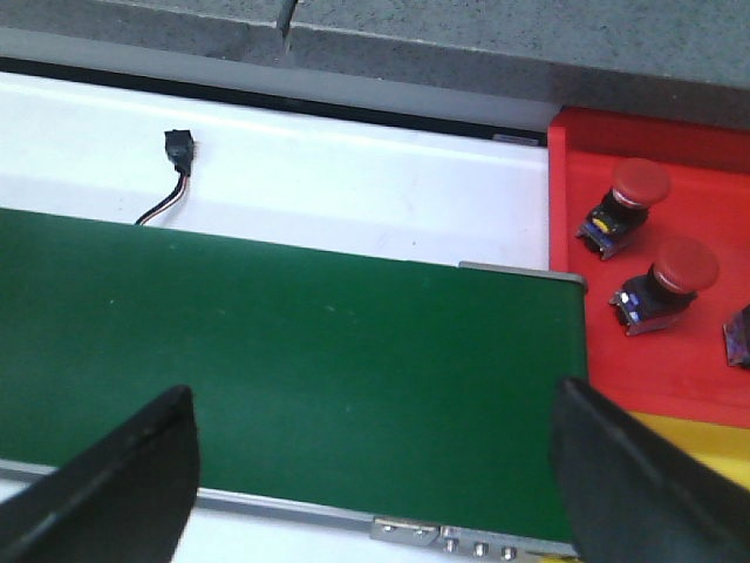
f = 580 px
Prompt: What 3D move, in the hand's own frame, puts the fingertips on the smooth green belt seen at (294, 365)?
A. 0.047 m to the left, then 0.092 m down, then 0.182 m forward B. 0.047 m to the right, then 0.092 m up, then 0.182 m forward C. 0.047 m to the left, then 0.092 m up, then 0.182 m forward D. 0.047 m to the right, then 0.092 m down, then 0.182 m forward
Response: A. 0.047 m to the left, then 0.092 m down, then 0.182 m forward

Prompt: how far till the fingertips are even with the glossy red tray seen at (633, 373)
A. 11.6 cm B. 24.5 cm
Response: B. 24.5 cm

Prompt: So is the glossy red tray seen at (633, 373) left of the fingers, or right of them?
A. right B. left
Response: A. right

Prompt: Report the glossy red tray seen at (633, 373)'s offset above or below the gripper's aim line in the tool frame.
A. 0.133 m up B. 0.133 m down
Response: B. 0.133 m down

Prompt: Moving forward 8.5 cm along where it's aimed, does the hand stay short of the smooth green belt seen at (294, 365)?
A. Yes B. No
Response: A. Yes

